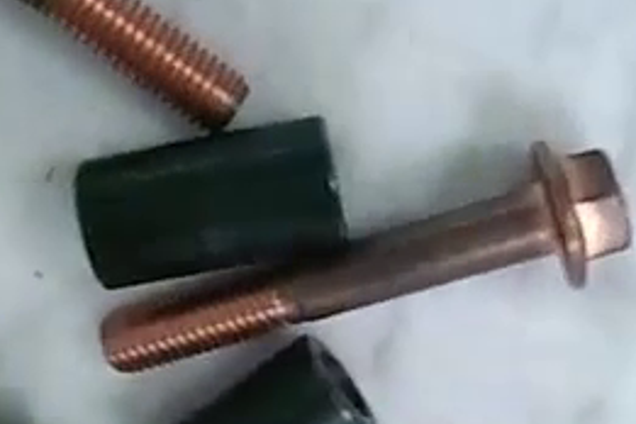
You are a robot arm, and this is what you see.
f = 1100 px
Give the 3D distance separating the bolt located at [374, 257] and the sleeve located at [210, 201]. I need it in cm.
2.2cm
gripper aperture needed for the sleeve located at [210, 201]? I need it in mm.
16mm
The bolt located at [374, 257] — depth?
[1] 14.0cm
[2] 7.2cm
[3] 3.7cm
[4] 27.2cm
1
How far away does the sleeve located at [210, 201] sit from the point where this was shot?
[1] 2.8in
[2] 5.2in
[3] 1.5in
2
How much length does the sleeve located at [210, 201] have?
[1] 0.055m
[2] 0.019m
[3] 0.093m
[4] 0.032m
4
